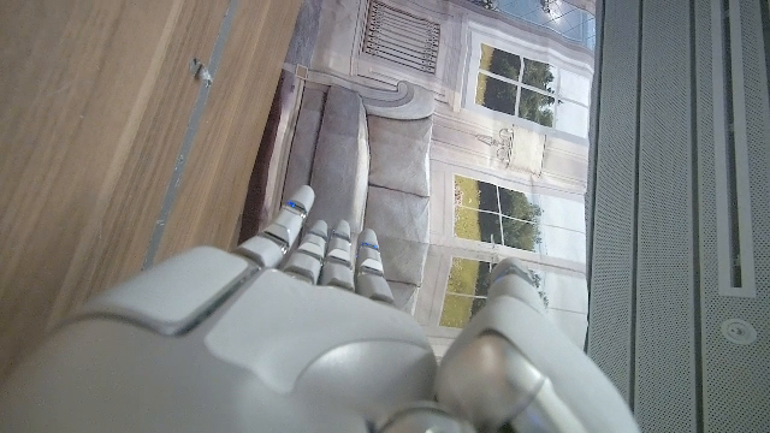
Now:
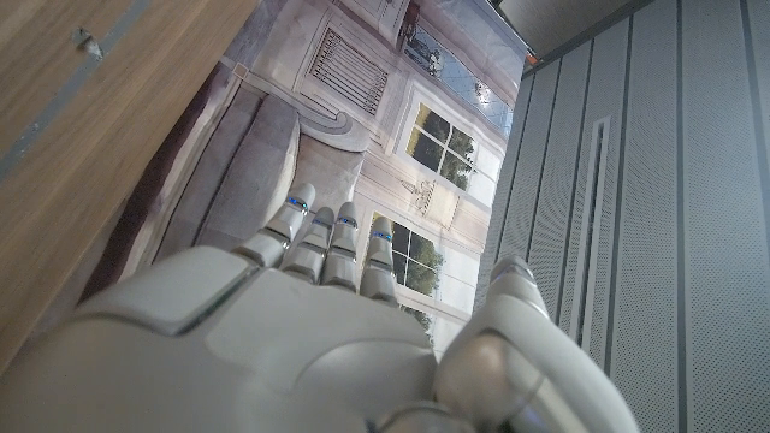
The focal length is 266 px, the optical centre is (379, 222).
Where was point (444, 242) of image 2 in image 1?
[537, 190]
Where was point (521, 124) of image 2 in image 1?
[598, 34]
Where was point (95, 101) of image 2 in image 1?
[211, 127]
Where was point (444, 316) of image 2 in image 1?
[554, 271]
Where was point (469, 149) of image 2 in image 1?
[548, 78]
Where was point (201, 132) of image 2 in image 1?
[283, 140]
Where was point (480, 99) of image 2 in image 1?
[550, 15]
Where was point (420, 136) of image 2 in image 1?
[488, 80]
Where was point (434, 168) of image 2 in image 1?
[511, 112]
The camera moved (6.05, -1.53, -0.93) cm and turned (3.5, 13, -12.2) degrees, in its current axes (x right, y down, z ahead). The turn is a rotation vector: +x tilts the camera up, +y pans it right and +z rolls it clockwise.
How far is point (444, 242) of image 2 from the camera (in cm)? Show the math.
Same point in image 1: (537, 190)
Lens distortion: small
Without the rotation = (537, 190) rotated by (-3.5, -13, 12.2) degrees = (465, 233)
Parallax in x = 465 - 444 = 21 px
Pixels from centre = 465 - 379 = 86 px
Depth = (focal length * move right - pixels from centre * move ahead) / parallax = (266 * 6.05 - 86 * (-0.93)) / 21 = (1609.3 - (-79.98)) / 21 = 1689.28 / 21 = 80.4 cm
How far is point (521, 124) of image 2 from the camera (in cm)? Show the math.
Same point in image 1: (598, 34)
Lens distortion: small, but non-square pixels can throw off triangulation
Depth by eye ~ 191.9 cm
